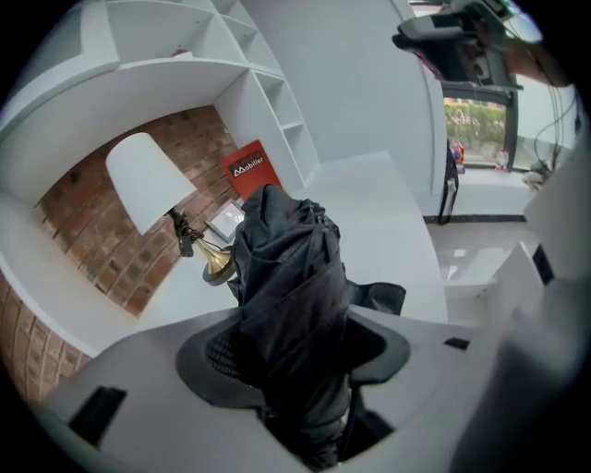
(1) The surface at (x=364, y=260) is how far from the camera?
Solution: Close to 22.6 cm.
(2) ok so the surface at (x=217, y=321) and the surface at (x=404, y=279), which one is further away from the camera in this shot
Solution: The surface at (x=404, y=279) is further away.
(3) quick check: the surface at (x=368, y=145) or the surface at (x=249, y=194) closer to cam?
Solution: The surface at (x=249, y=194) sits closer.
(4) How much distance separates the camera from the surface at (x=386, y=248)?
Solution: That's 22.4 cm.
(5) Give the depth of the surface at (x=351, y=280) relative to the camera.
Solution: 21.0 cm, roughly.
